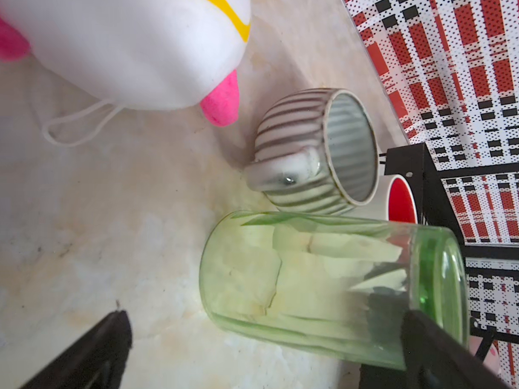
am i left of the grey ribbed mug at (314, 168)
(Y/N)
Y.
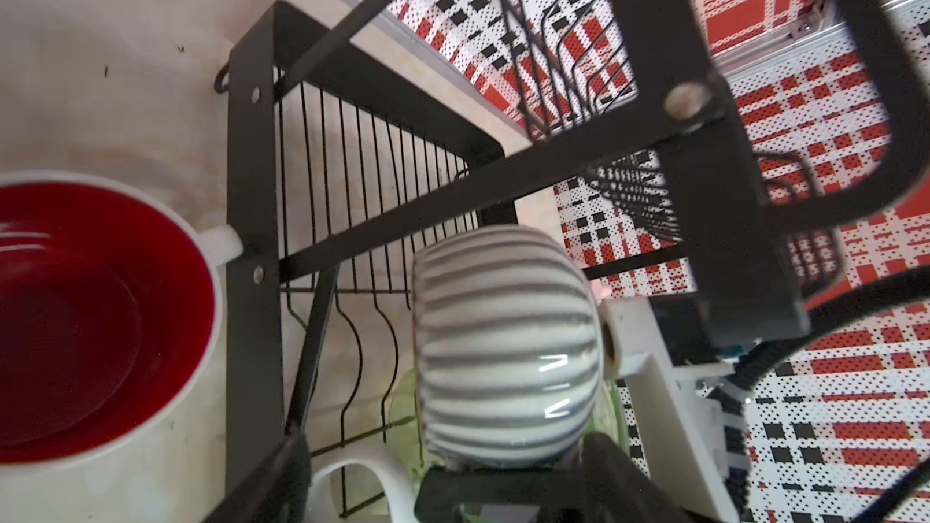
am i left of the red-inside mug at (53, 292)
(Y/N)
N.
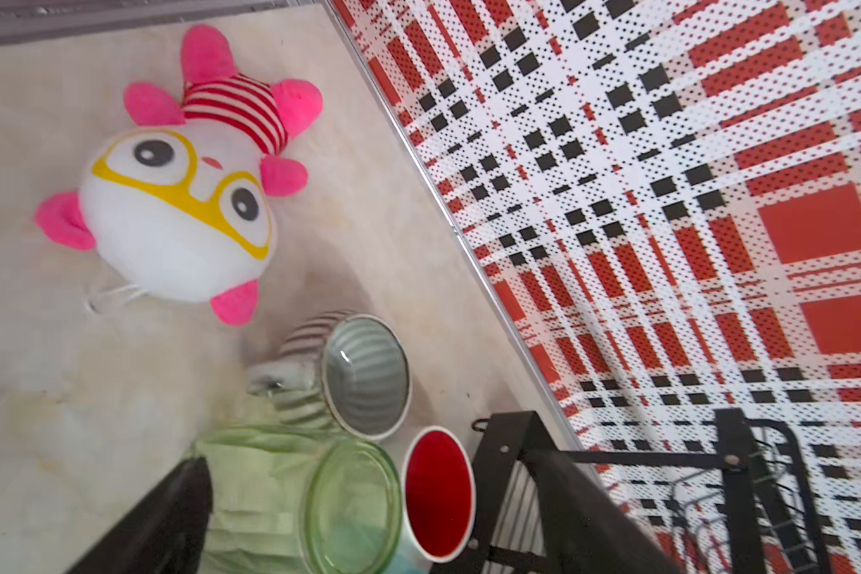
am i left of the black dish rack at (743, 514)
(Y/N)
Y.
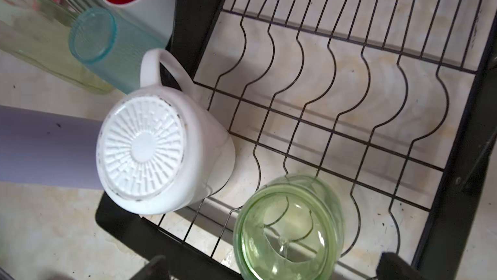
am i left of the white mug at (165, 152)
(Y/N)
N.
